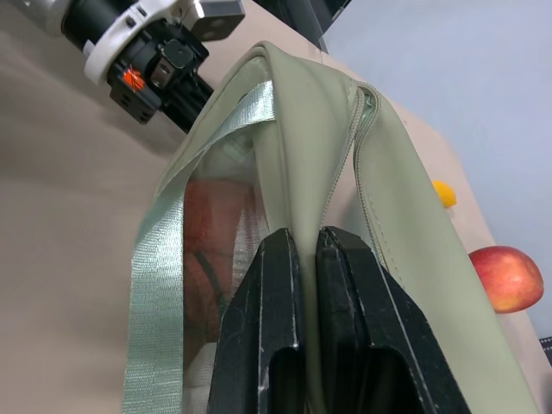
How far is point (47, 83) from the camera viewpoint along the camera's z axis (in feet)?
0.769

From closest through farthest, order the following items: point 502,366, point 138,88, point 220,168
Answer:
1. point 502,366
2. point 220,168
3. point 138,88

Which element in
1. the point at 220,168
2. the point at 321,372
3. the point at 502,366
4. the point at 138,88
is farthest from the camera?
the point at 138,88

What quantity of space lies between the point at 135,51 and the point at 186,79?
0.034 metres

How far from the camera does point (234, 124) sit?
0.407ft

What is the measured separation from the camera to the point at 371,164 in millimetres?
126

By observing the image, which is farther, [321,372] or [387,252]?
[387,252]

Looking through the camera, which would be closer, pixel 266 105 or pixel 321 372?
pixel 321 372

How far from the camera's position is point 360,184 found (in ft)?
0.405

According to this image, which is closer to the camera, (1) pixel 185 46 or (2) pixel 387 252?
(2) pixel 387 252

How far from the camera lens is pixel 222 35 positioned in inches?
10.48

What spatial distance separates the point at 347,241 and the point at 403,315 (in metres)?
0.023

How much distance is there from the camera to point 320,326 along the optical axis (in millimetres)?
71

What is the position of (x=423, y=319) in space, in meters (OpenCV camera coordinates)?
(0.028, 0.021, 0.063)

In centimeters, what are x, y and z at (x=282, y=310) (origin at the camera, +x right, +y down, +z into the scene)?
(0.2, 1.9, 6.3)

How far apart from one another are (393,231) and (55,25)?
228 mm

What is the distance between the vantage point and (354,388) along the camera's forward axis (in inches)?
2.46

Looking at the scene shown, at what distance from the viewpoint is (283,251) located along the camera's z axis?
0.076 meters

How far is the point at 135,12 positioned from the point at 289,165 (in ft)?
0.535

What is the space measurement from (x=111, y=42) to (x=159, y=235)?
0.130 meters

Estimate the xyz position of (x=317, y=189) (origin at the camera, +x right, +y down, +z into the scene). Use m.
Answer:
(0.013, -0.005, 0.095)

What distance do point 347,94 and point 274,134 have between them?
0.035 m

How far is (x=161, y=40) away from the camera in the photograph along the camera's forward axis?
0.207 meters
